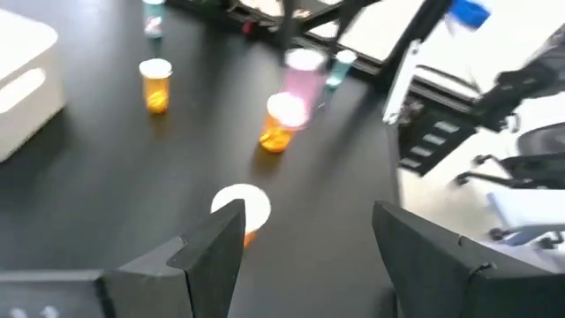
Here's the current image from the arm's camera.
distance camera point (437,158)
About 0.696 metres

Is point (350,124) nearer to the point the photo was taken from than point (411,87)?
Yes

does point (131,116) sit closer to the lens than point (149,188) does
No

